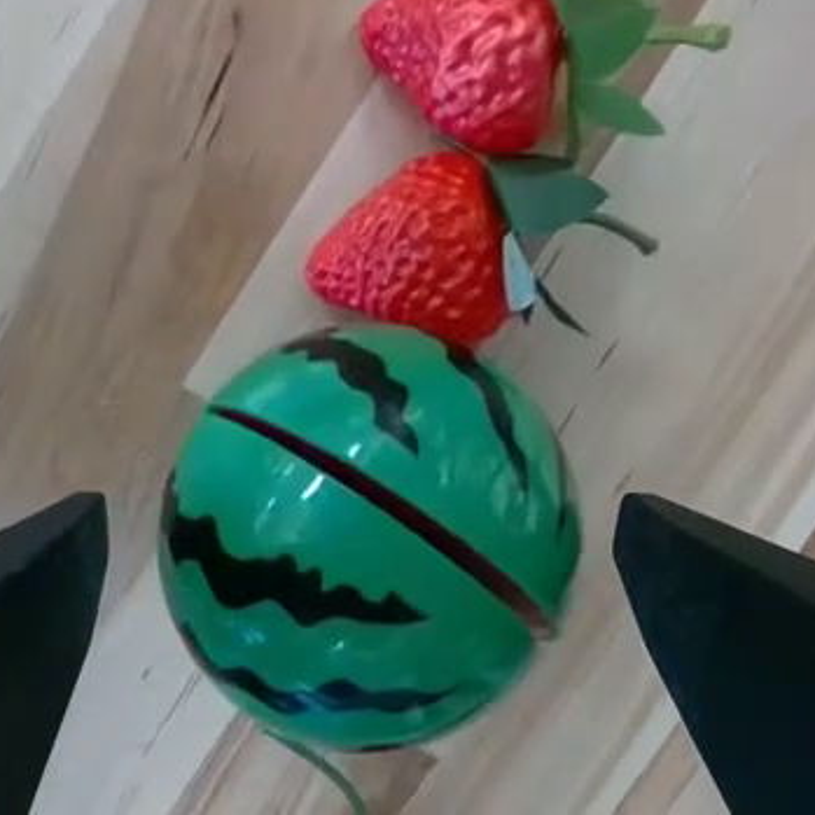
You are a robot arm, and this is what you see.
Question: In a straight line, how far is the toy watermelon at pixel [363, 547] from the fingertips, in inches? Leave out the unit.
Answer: 0.8

